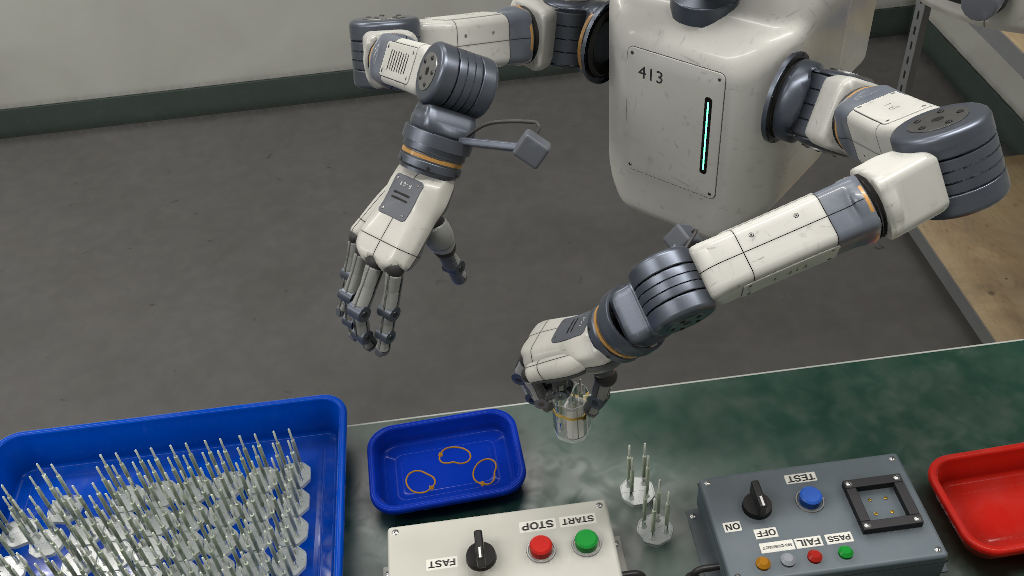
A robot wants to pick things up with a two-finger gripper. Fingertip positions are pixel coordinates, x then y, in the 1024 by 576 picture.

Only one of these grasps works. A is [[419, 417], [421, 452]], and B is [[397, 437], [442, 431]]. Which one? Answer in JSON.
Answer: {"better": "A", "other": "too_narrow"}

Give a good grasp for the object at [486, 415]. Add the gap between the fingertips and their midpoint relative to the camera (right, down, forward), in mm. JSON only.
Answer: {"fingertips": [[442, 411], [445, 450]], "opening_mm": 58, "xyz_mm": [-78, 164, 1120]}

